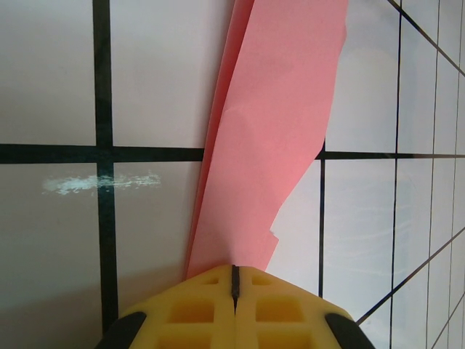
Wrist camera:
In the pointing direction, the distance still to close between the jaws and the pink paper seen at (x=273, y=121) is 3.8 cm.
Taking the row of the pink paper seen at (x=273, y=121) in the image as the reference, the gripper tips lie below it.
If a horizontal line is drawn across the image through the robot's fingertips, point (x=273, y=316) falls below it.
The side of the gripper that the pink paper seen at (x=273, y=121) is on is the right.
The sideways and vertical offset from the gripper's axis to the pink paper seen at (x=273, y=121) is 1.4 cm right and 4.2 cm up.
